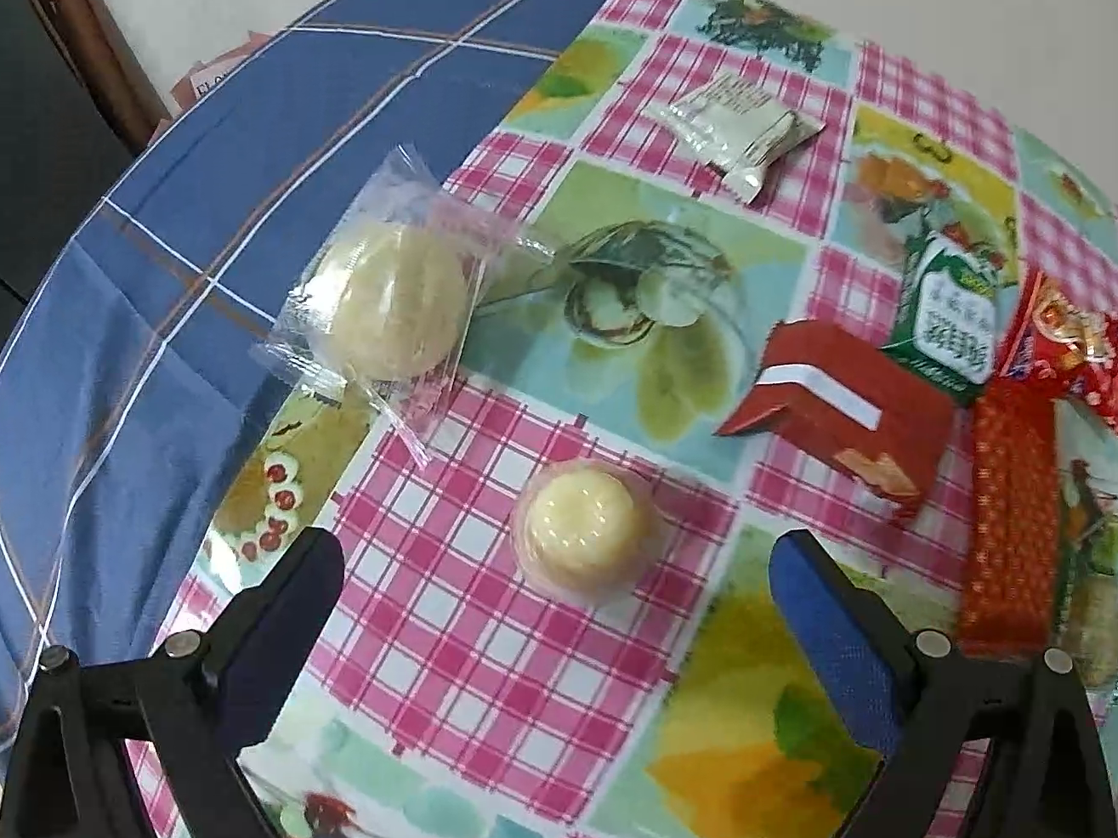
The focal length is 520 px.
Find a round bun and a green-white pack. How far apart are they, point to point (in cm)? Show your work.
Round bun: pixel (387, 291), depth ≈ 15.9 cm
Green-white pack: pixel (944, 318), depth ≈ 16.1 cm
Offset across the image ≈ 20.6 cm
Depth offset = 16.1 - 15.9 = 0.2 cm
Total distance = sqrt(offset across the image^2 + depth offset^2) = sqrt(20.6^2 + 0.2^2) = 20.6 cm
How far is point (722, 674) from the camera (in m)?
0.14
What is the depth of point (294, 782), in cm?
12.9
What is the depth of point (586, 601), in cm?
15.6
